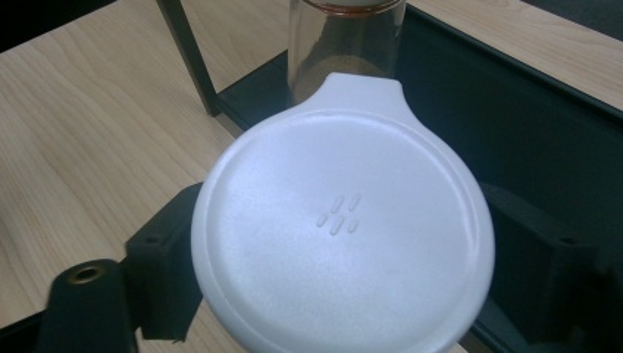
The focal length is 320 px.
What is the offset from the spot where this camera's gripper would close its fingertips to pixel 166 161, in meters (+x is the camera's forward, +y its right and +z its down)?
(0.154, -0.129, -0.020)

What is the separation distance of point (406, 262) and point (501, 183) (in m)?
0.215

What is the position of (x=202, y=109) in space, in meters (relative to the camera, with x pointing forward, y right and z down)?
(0.298, -0.102, -0.063)

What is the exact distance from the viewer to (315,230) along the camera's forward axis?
72 mm

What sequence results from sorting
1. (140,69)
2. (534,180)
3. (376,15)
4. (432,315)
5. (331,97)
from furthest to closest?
(140,69) → (534,180) → (376,15) → (331,97) → (432,315)

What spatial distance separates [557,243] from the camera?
0.066 metres

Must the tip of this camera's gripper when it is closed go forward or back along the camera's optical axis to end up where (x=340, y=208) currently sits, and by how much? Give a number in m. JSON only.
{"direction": "back", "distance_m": 0.038}

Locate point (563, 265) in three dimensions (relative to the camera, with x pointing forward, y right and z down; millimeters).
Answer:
(65, 52, 18)

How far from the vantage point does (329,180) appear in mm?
77

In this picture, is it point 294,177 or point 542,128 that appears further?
point 542,128

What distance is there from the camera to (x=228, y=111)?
0.925ft

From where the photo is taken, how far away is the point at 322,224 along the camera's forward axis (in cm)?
7.2

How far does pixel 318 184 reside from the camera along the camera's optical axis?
7.7 centimetres

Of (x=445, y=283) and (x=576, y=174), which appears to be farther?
(x=576, y=174)

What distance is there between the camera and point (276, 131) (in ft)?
0.272

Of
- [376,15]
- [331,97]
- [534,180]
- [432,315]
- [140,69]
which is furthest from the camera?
[140,69]

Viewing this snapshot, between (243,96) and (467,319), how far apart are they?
26.6cm

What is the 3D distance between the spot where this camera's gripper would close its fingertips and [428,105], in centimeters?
20.8

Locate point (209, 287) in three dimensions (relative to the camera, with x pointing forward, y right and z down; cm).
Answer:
(6.6, -2.1, 2.3)

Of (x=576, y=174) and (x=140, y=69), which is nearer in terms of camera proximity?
(x=576, y=174)

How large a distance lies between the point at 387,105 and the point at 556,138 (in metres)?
0.248

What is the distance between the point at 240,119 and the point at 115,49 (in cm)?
19.7

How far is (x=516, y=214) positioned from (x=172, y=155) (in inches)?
10.09

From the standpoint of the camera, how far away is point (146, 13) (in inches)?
15.18

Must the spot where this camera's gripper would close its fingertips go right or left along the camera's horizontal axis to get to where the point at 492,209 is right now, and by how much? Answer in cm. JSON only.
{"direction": "right", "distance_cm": 3.7}

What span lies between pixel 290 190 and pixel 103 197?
0.236 metres

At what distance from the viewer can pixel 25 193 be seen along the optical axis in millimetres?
258
